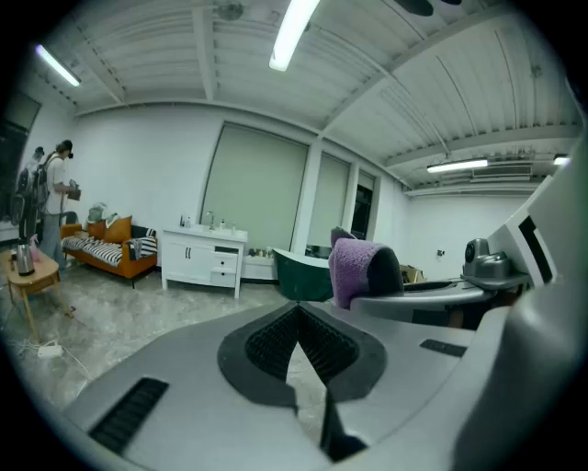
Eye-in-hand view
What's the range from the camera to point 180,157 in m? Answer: 1.5 m
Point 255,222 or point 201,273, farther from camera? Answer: point 255,222
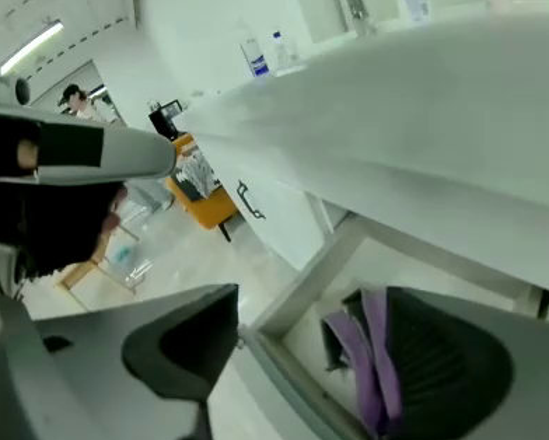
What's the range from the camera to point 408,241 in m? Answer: 0.2 m
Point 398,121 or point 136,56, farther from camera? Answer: point 136,56
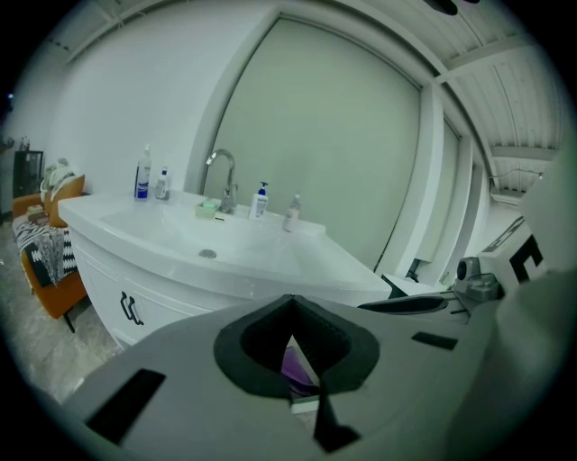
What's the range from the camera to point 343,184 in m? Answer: 0.9 m
